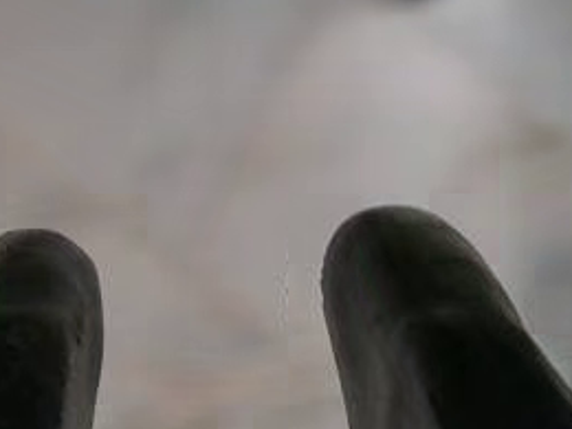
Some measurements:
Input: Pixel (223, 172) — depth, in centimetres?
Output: About 71.8 centimetres.
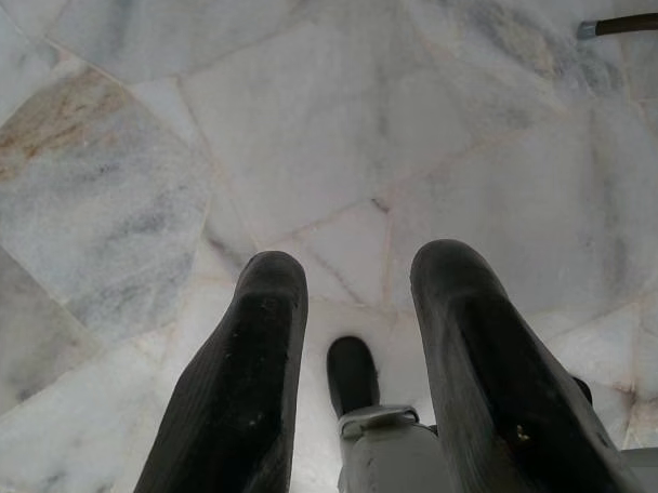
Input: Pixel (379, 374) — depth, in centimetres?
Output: About 64.8 centimetres.
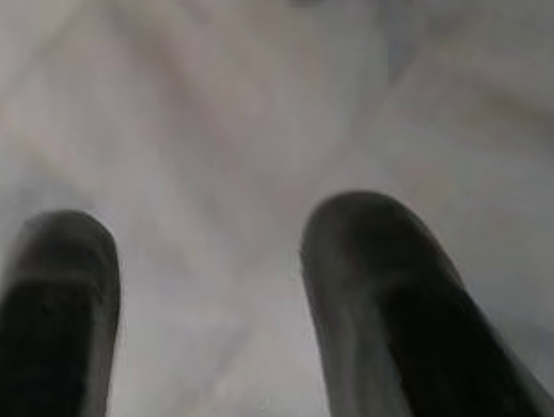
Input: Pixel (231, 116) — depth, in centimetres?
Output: About 68.7 centimetres.
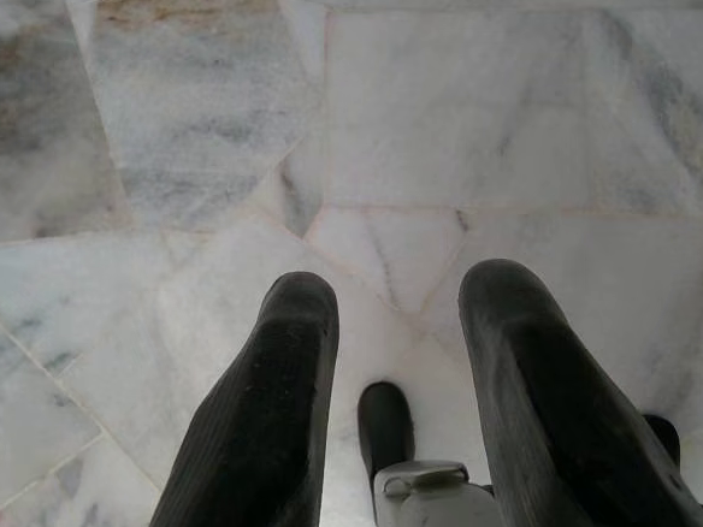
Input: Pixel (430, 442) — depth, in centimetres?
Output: About 64.2 centimetres.
